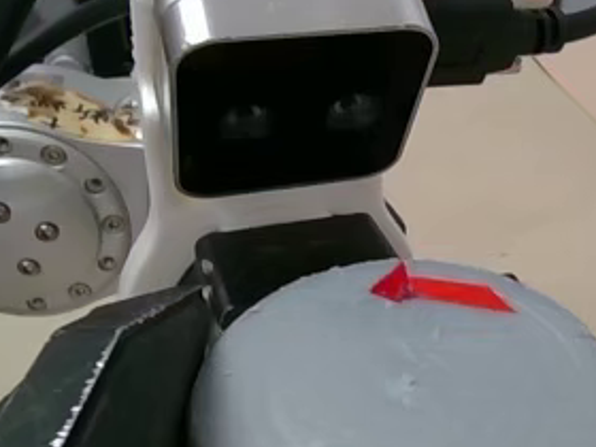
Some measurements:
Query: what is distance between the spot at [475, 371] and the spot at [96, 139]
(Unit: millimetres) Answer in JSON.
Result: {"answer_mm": 142}
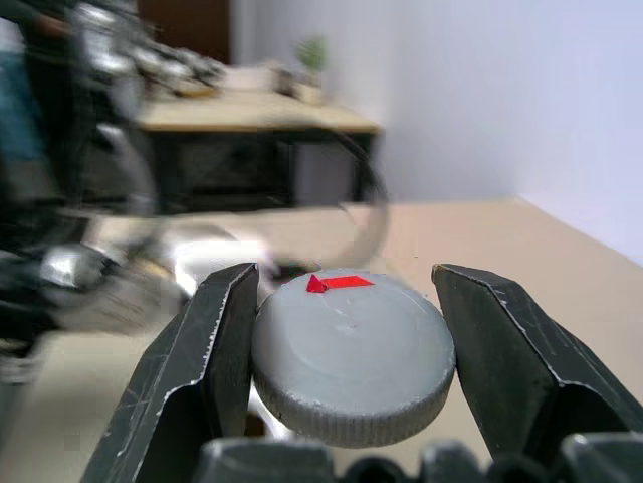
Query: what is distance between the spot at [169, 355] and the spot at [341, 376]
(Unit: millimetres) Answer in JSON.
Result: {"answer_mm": 33}
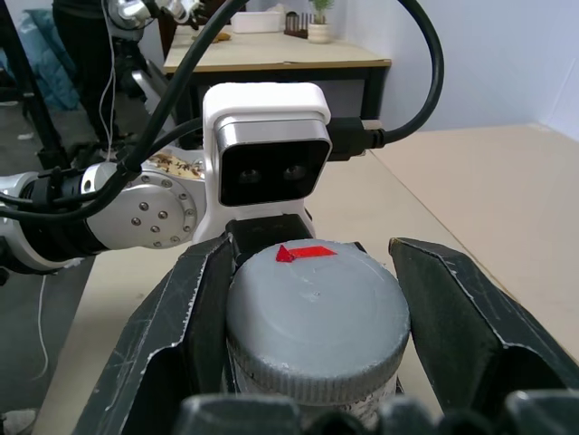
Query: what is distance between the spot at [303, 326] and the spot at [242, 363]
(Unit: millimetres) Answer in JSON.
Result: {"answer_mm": 16}
